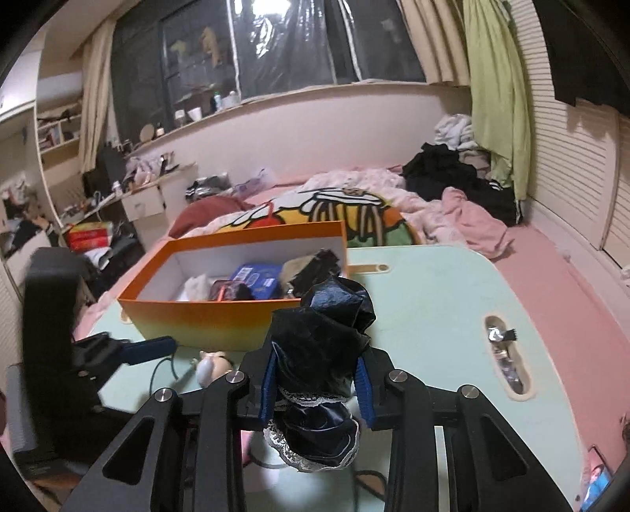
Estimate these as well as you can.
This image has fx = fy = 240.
Prompt: Depth to the pale green table at pixel (x=433, y=315), please. (Unit: centimeters)
Response: 22.2 cm

Prompt: How far off is the cluttered desk at pixel (x=130, y=185) from whoever took this picture? (Unit: centimeters)
Response: 131.6 cm

Prompt: how far the orange box at pixel (x=221, y=315) from pixel (x=500, y=129)
(Unit: centimeters)
Response: 117.4 cm

Prompt: Which is nearer in depth, pixel (x=342, y=104) or the orange box at pixel (x=221, y=315)?
Response: the orange box at pixel (x=221, y=315)

Prompt: Between pixel (x=500, y=129) and pixel (x=334, y=113), which is nearer the lens?
Response: pixel (x=500, y=129)

